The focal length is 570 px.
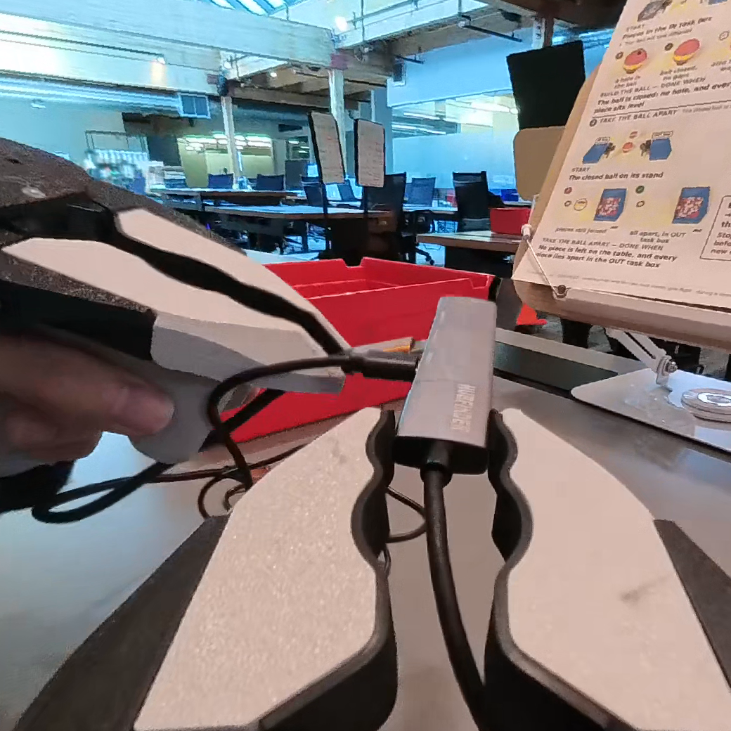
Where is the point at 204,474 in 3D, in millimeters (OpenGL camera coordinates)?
(-102, -77, -382)

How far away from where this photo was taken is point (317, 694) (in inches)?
2.47

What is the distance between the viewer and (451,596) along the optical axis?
0.328 feet

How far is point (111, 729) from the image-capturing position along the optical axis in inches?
2.43

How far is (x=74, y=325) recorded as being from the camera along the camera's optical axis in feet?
0.533

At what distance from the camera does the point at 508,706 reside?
0.066m

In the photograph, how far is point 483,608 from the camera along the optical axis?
0.243 metres

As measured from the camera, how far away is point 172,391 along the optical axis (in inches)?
7.29

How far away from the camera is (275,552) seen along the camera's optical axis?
86 millimetres

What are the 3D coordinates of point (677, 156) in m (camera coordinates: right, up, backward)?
(0.235, 0.150, -0.423)

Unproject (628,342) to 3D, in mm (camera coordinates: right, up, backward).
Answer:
(236, 16, -485)

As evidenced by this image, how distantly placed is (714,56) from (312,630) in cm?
51.8

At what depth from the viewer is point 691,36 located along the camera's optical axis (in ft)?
1.485
